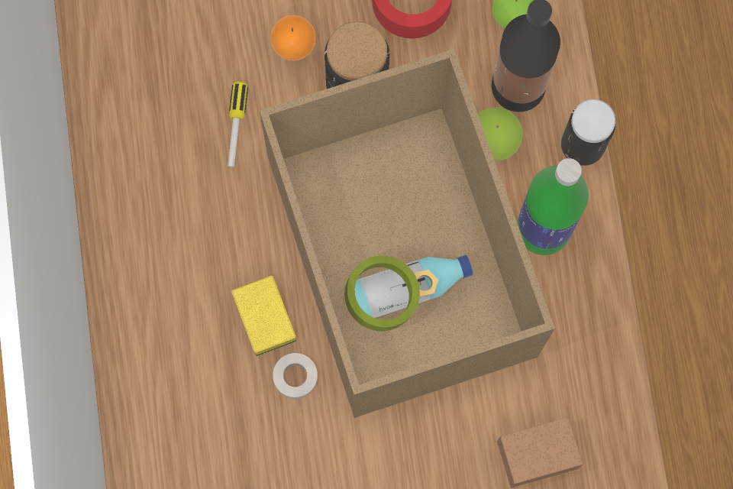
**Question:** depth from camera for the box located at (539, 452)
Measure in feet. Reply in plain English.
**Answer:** The z-distance from the camera to the box located at (539, 452) is 7.6 ft.

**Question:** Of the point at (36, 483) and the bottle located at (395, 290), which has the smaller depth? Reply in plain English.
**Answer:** Of the point at (36, 483) and the bottle located at (395, 290), the lower depth value goes to the point at (36, 483).

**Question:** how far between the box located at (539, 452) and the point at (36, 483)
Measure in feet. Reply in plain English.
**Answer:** From the box located at (539, 452) to the point at (36, 483) it is 2.5 ft.

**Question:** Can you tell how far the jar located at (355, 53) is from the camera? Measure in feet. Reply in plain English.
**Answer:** As far as I can tell, the jar located at (355, 53) is 7.7 ft from the camera.

